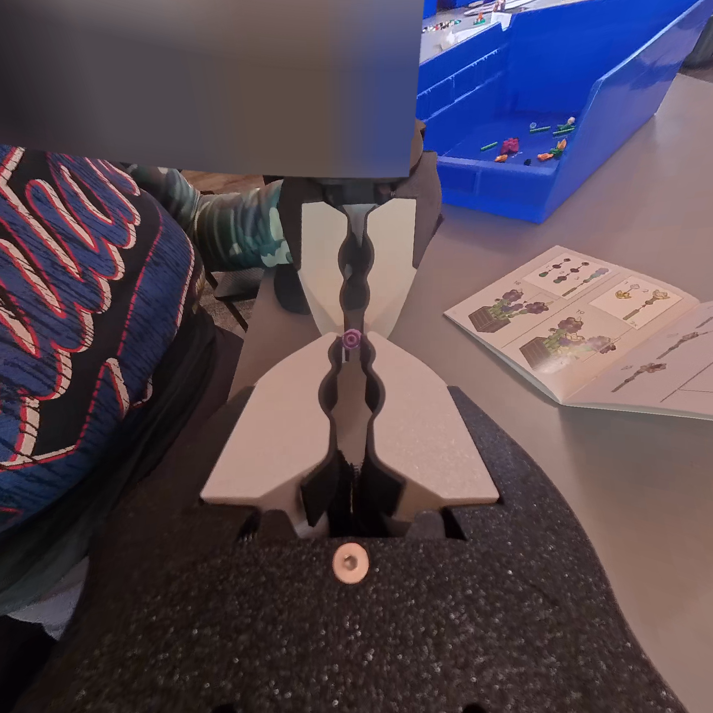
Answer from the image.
Measured in 3D, the distance from the surface at (20, 275) to the surface at (587, 9) is 59.1 cm.
Measured in 3D, the distance from the surface at (504, 482) to the surface at (587, 198) is 33.8 cm.
Measured in 3D, the distance from the surface at (163, 600) to the surface at (240, 432) is 3.8 cm.
The camera is separated from the surface at (386, 682) by 3.9 cm.
From the lens, the surface at (587, 9) is about 34.3 cm away.
In this image, the depth of the surface at (20, 275) is roughly 14.1 cm.
The image puts the surface at (240, 432) at a depth of 7.9 cm.
